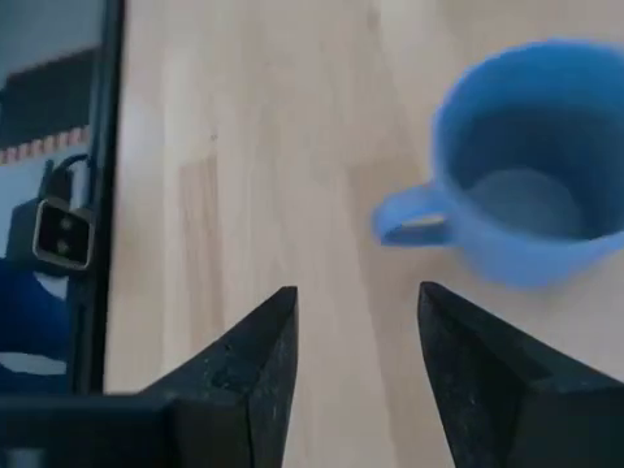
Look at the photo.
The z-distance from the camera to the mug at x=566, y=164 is 0.22 meters.
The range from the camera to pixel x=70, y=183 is 0.33 meters.
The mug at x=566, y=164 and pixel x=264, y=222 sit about 0.18 meters from each other.
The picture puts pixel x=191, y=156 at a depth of 0.33 meters.
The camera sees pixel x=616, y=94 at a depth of 0.17 meters.
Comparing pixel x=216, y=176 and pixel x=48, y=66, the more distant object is pixel x=48, y=66.
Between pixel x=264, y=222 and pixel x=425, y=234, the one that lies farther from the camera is pixel x=264, y=222.
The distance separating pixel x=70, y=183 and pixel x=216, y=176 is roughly 0.12 meters.
